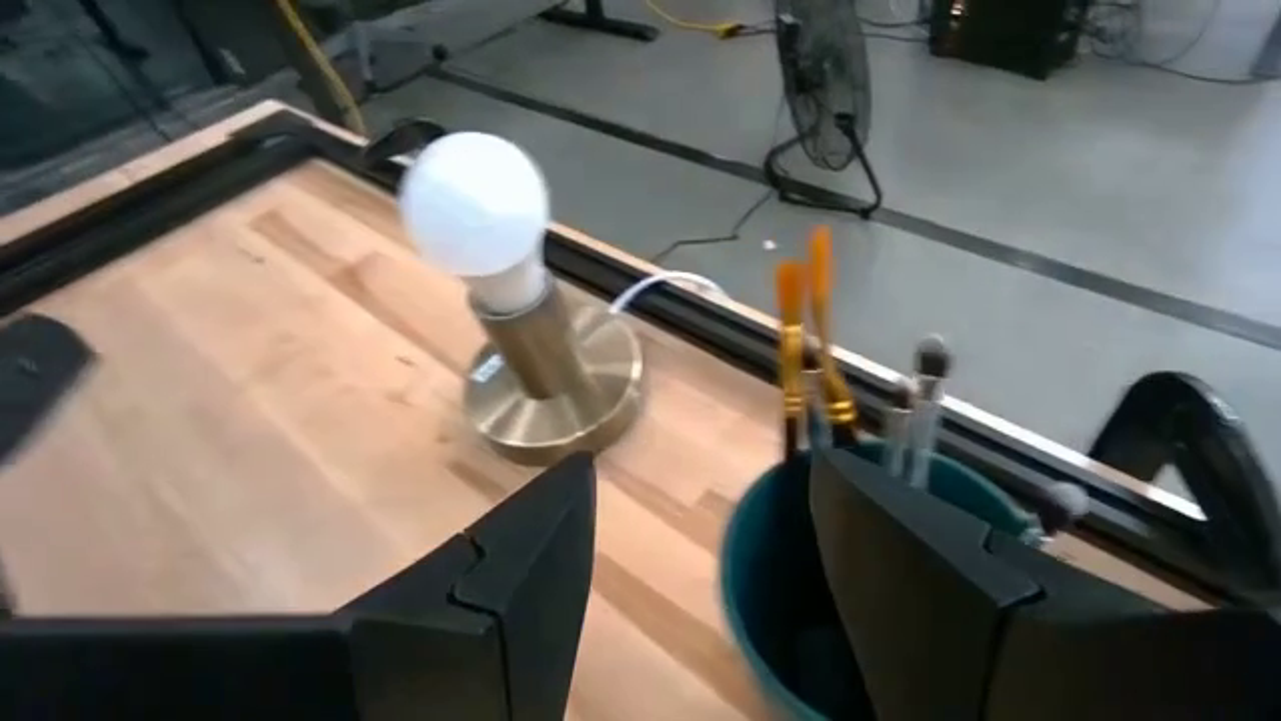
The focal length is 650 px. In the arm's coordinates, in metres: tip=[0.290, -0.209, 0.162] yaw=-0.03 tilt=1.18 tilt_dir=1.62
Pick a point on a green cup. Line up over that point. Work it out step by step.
Green cup: at (757, 575)
Where the gripper would land: (745, 639)
Error right in the image ≈ 0.004 m
Error up in the image ≈ 0.025 m
Image right, in the arm's axes = (cos(yaw), sin(yaw)) = (cos(-0.03), sin(-0.03)) = (1.000, -0.030)
Image up, in the arm's axes = (-sin(yaw), cos(yaw)) = (0.030, 1.000)
Move = error right * image right + error up * image up = 0.004 * (1.000, -0.030) + 0.025 * (0.030, 1.000) = (0.005, 0.025) m
New position = tip + move = (0.290, -0.209) + (0.005, 0.025) = (0.295, -0.184) m
Length of the move = sqrt(0.005^2 + 0.025^2) = 0.025 m
Already lined up (within 0.02 m)? 0.025 >= 0.02, so no
